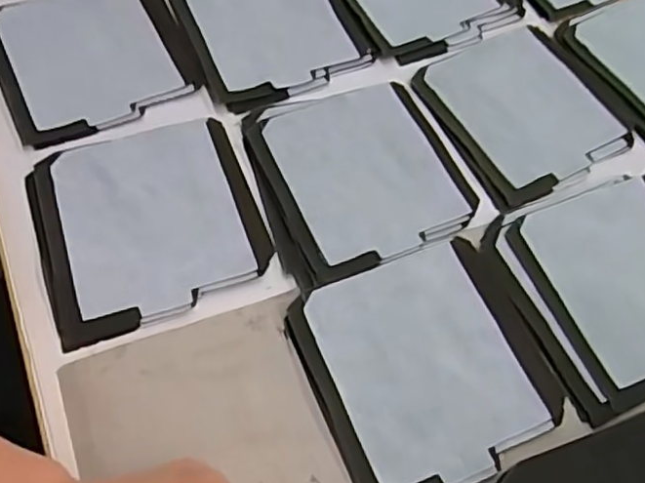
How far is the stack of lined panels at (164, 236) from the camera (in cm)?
42.3
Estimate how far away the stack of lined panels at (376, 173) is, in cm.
45.4
